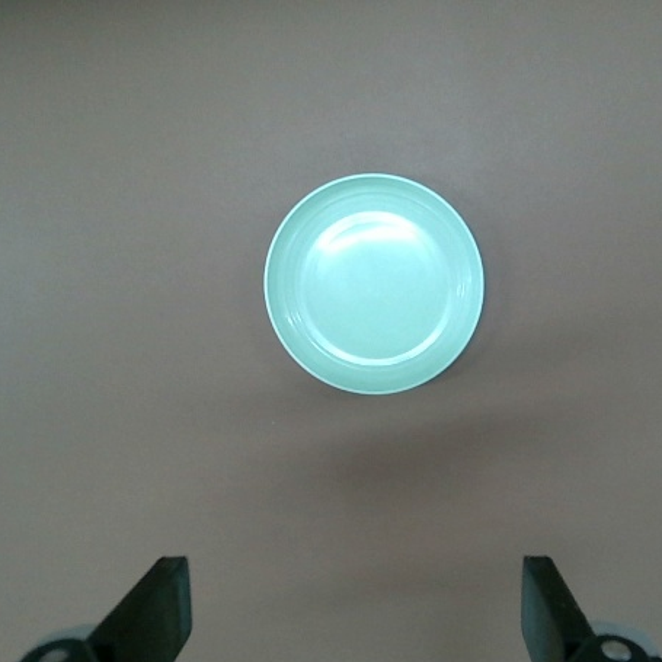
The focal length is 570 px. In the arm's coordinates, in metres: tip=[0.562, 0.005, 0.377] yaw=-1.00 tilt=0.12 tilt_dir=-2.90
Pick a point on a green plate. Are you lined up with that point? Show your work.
Green plate: at (374, 265)
Spot straight below the gripper: (397, 339)
Gap right in the picture ~ -0.020 m
Gap up in the picture ~ 0.070 m
Picture right, in the arm's axes = (cos(yaw), sin(yaw)) = (cos(-1.00), sin(-1.00)) = (0.540, -0.841)
Picture up, in the arm's axes = (-sin(yaw), cos(yaw)) = (0.841, 0.540)
Move = gap right * picture right + gap up * picture up = -0.020 * (0.540, -0.841) + 0.070 * (0.841, 0.540) = (0.048, 0.055) m
New position = tip + move = (0.562, 0.005) + (0.048, 0.055) = (0.610, 0.060) m
Distance to move = sqrt(0.048**2 + 0.055**2) = 0.073 m
Lined up (within 0.02 m)? 0.073 >= 0.02, so no
